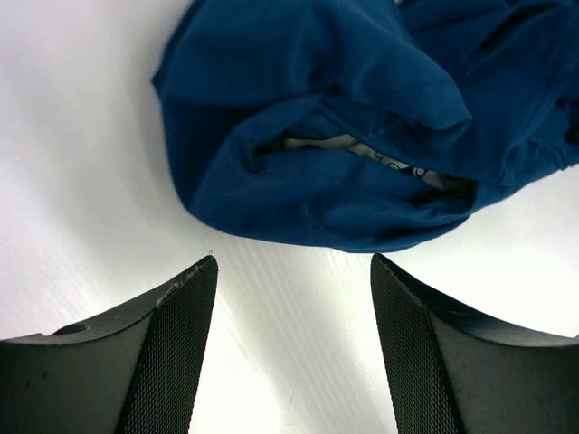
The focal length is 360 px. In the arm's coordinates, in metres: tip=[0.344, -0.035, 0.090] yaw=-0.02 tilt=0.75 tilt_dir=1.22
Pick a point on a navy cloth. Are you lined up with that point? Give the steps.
Navy cloth: at (455, 65)
Where the gripper would land if it went straight down: (256, 228)
Offset right in the image ≈ 0.135 m
Offset up in the image ≈ 0.103 m
Image right, in the arm's axes = (cos(yaw), sin(yaw)) = (cos(-0.02), sin(-0.02)) = (1.000, -0.020)
Image up, in the arm's axes = (-sin(yaw), cos(yaw)) = (0.020, 1.000)
Move = offset right · image right + offset up · image up = 0.135 · (1.000, -0.020) + 0.103 · (0.020, 1.000) = (0.137, 0.100) m
New position = tip + move = (0.344, -0.035) + (0.137, 0.100) = (0.481, 0.065) m
Distance to move = √(0.137² + 0.100²) = 0.170 m
Lined up (within 0.02 m)? 0.170 ≥ 0.02, so no
